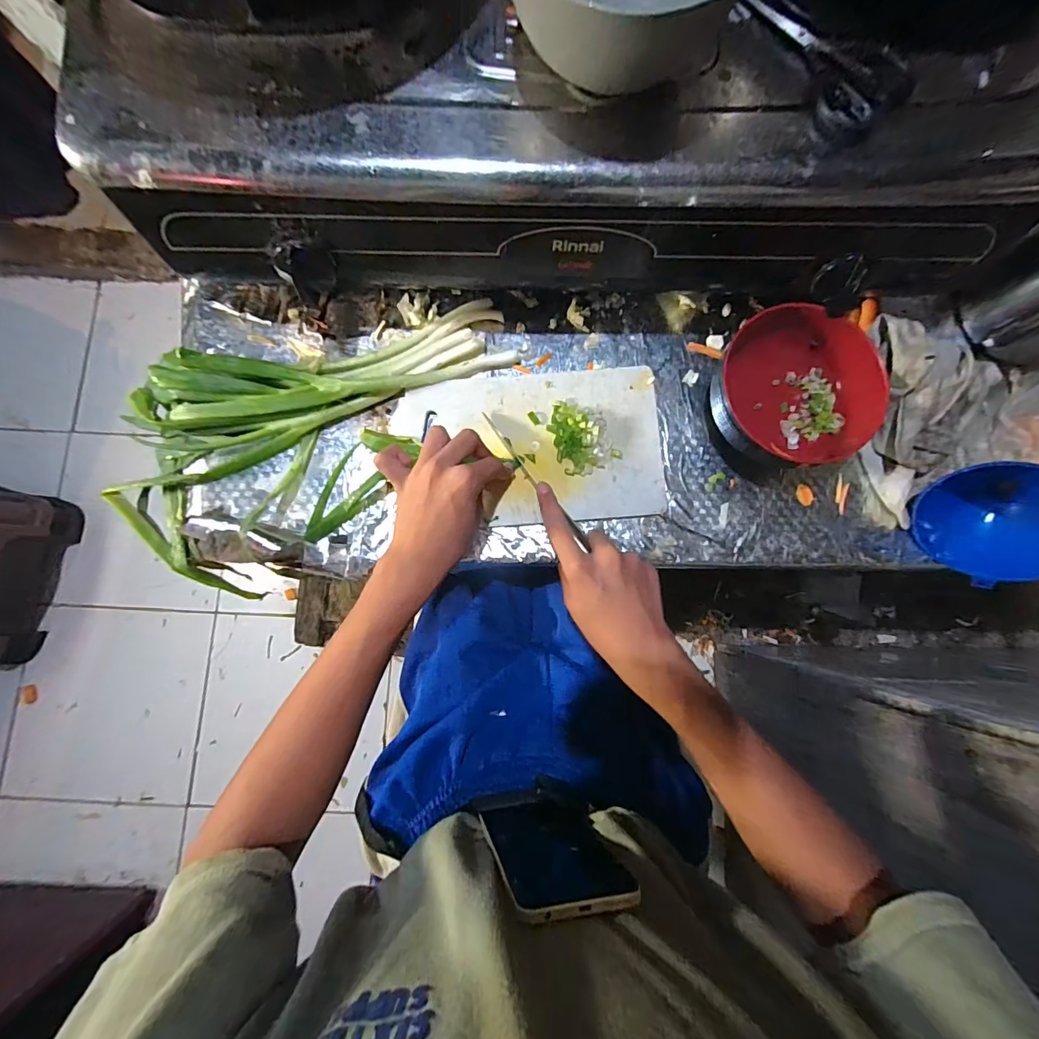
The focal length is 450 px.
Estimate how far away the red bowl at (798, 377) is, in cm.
41.7
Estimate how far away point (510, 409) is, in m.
0.425
